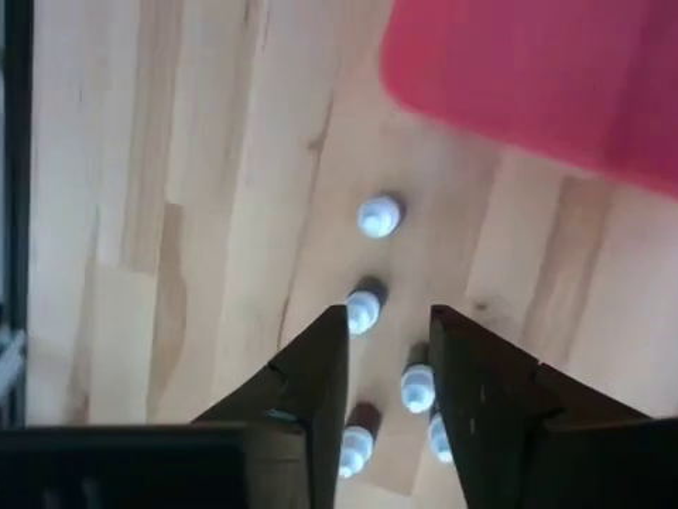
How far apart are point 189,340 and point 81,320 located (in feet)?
0.263

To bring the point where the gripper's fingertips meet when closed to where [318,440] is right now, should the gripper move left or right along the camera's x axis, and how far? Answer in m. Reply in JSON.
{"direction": "left", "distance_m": 0.017}

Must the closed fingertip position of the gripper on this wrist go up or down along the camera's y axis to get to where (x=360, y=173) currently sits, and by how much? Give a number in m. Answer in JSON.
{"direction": "up", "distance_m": 0.060}

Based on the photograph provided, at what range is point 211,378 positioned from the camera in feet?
0.942

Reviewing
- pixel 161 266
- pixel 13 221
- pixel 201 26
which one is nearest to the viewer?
pixel 201 26

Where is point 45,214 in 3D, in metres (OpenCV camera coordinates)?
(-0.186, -0.026, 0.296)

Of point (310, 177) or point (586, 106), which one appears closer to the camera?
point (586, 106)

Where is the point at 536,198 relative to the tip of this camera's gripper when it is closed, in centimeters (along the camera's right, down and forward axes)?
(8.0, -4.5, 10.8)

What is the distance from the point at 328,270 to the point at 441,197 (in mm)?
72

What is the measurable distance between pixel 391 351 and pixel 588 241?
114mm

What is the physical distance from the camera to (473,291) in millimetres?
234

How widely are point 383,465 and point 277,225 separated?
0.152 metres

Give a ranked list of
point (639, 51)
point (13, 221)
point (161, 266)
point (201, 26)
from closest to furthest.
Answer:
point (639, 51) → point (201, 26) → point (161, 266) → point (13, 221)

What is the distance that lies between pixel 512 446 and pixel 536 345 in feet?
0.594

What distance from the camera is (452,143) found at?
22.2 cm

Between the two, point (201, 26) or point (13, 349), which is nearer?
point (201, 26)

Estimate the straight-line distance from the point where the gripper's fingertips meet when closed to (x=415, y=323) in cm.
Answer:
14.0

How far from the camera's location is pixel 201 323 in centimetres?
28.1

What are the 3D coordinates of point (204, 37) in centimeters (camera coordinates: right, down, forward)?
(-7.2, -11.6, 24.5)

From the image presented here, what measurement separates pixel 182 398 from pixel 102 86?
0.194 meters

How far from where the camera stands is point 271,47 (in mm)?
236

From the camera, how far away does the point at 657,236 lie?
205 mm

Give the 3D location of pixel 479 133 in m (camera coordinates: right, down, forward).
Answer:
(0.067, -0.058, 0.217)

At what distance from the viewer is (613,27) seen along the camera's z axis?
0.194 m

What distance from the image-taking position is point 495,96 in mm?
212

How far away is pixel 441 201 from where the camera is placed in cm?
22.9

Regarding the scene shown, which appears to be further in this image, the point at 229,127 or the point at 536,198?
the point at 229,127
